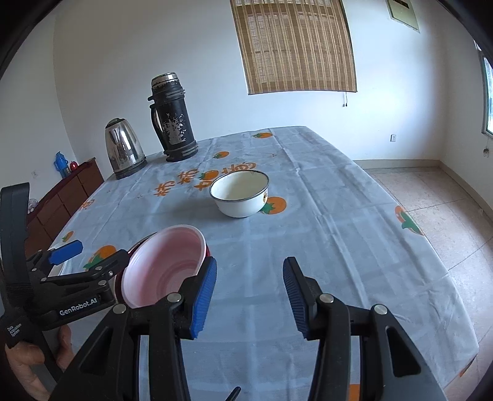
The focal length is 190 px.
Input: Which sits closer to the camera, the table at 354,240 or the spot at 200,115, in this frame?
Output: The table at 354,240
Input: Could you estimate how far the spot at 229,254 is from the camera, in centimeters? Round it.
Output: 27 cm
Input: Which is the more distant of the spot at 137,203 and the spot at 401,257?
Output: The spot at 137,203
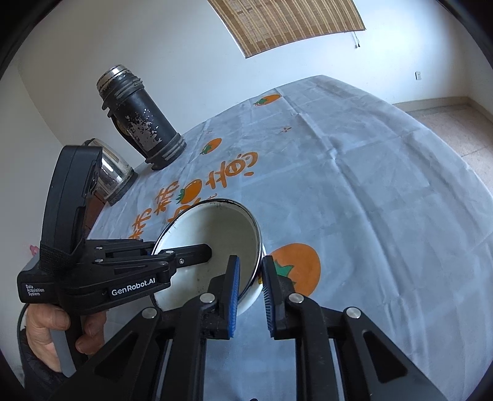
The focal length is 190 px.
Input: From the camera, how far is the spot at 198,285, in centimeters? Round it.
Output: 16 cm
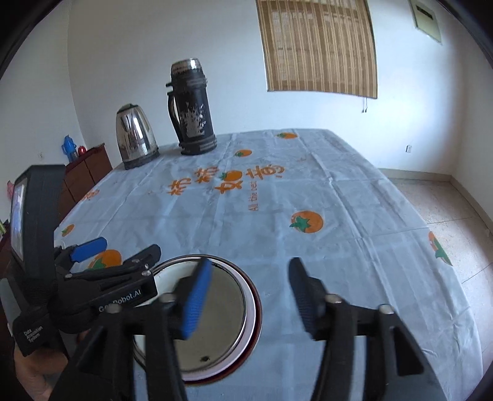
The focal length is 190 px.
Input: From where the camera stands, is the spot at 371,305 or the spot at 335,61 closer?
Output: The spot at 371,305
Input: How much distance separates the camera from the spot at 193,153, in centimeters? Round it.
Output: 60 cm
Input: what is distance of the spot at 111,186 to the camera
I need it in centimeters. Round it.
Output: 52 cm
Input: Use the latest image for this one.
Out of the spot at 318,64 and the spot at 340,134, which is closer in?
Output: The spot at 318,64
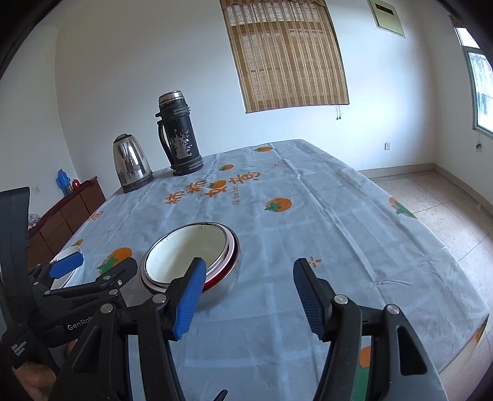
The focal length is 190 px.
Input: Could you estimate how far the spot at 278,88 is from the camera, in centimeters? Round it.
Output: 165 cm
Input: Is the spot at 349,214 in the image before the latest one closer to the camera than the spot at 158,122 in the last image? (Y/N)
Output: Y
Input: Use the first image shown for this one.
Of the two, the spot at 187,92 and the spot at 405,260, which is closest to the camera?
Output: The spot at 405,260
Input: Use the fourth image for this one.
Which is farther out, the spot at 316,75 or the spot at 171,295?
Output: The spot at 316,75
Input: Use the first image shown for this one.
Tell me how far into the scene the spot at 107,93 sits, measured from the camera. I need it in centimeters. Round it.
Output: 141 cm
